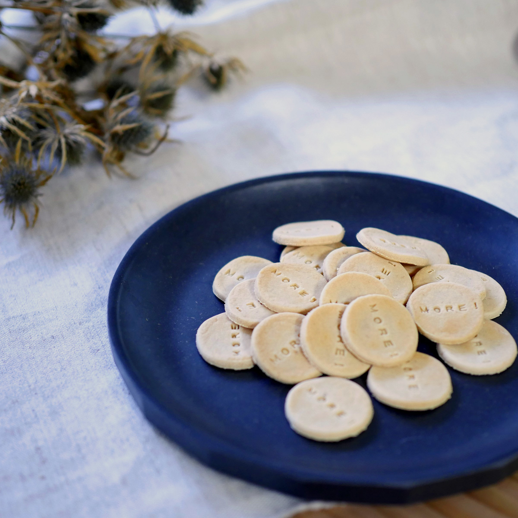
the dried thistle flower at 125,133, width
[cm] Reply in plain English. 4.0 cm, roughly.
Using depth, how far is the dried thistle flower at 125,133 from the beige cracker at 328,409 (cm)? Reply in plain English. Just about 24.8 cm.
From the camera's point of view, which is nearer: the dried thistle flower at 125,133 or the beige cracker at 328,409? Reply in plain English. The beige cracker is the nearer one.
